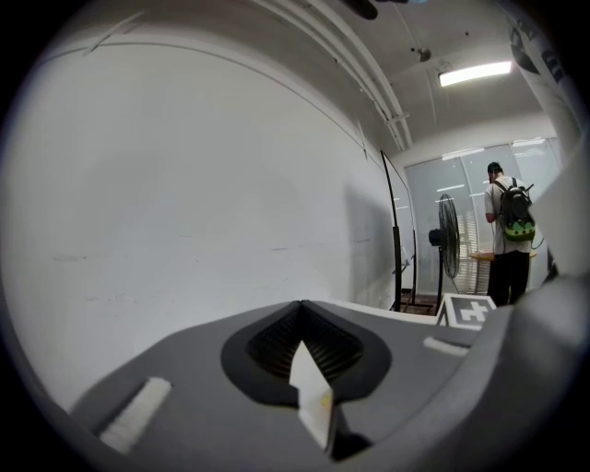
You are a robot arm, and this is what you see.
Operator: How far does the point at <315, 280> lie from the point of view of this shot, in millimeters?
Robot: 679 millimeters
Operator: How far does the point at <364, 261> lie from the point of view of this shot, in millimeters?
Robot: 1055 millimeters
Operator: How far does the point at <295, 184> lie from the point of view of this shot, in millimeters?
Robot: 652 millimeters
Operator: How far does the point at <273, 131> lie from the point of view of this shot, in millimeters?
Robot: 594 millimeters
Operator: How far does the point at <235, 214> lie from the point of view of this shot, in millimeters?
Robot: 463 millimeters
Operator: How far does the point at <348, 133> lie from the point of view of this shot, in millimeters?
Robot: 1153 millimeters
